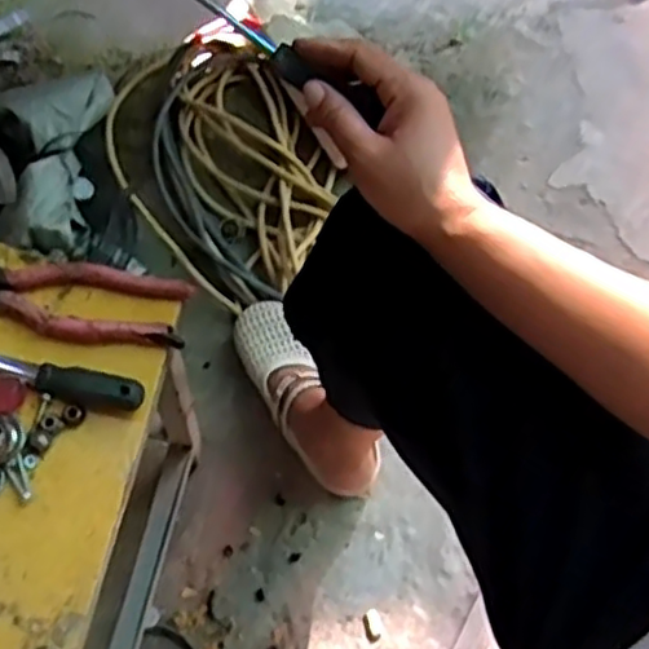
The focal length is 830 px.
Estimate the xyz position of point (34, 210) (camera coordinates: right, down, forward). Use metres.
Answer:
(-0.331, -0.130, 0.959)

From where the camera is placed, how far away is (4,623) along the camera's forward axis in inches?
19.45

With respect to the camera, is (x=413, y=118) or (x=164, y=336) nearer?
(x=413, y=118)

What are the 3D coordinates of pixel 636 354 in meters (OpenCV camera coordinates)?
(0.171, 0.017, 0.455)

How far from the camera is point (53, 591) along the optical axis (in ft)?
1.649

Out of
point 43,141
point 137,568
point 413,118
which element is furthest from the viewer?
point 43,141

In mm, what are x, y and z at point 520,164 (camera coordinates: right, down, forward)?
(259, -210, 1111)

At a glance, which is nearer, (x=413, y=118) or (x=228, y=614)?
(x=413, y=118)

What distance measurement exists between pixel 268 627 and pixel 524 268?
23.08 inches

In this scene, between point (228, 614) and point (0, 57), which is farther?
point (0, 57)

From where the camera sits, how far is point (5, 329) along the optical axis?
559mm

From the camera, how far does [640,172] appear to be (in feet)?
3.746

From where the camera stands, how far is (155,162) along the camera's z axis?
3.528 feet

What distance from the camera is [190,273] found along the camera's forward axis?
102.6 centimetres

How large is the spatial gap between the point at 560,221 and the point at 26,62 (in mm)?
752

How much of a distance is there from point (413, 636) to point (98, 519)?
0.510 metres

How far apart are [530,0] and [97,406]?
1.042 m

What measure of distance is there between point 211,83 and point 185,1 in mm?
216

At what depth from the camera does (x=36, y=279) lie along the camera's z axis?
56.4cm

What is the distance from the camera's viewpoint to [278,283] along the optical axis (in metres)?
1.032

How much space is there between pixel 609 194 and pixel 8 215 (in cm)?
76.5

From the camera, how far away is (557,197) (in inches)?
43.37

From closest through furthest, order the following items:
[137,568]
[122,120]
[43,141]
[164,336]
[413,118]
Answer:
1. [413,118]
2. [164,336]
3. [137,568]
4. [43,141]
5. [122,120]
